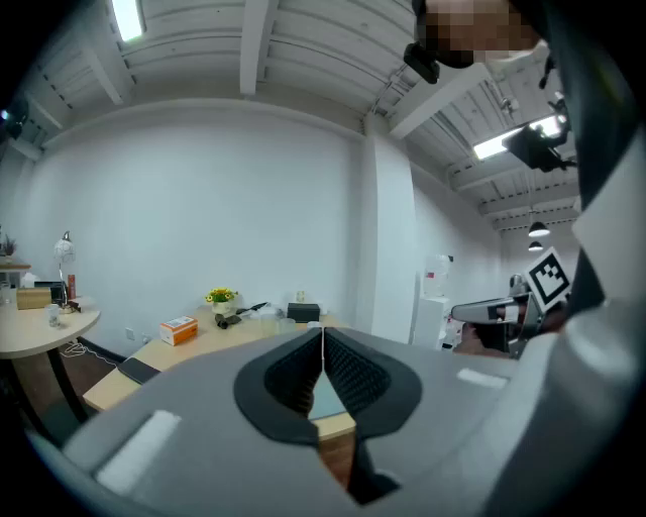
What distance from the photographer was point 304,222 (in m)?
1.261

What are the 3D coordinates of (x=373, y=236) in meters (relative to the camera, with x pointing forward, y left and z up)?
(1.283, -0.452, 0.166)

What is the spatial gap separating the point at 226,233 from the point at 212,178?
0.482 meters

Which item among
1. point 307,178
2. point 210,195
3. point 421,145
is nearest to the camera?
point 210,195

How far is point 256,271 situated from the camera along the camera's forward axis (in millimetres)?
1114

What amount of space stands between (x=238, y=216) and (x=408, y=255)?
4.946 feet

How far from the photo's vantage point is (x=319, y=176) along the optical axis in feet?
4.330

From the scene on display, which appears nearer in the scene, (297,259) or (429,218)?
(297,259)

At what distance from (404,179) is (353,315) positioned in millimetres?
1496

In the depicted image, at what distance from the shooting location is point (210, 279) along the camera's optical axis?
98.6 centimetres

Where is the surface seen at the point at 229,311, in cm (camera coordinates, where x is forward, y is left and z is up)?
(91.8, 63.2, -38.3)

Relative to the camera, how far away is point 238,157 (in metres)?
1.057

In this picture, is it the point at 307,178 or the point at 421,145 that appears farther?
the point at 421,145

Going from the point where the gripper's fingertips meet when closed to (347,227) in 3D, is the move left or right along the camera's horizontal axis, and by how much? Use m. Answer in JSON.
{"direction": "right", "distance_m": 0.234}

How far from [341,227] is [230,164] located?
1115 millimetres

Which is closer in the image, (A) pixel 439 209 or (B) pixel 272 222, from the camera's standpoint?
(B) pixel 272 222

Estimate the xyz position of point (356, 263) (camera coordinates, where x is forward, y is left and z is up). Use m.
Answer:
(1.435, -0.333, -0.070)

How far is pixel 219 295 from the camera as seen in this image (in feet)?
2.870

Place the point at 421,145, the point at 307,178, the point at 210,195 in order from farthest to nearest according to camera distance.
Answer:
the point at 421,145, the point at 307,178, the point at 210,195

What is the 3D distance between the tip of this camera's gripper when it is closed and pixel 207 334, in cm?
78.9

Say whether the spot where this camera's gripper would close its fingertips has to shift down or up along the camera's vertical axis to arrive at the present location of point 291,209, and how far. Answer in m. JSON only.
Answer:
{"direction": "up", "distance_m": 0.437}

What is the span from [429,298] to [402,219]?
870mm

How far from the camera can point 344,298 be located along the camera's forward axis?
137.5 centimetres

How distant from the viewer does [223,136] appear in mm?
996

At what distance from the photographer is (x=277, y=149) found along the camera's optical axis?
1174mm

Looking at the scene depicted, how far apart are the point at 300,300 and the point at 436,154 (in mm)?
2925

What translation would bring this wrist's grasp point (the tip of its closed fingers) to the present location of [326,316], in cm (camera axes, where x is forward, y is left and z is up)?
(95.9, -2.5, -39.2)
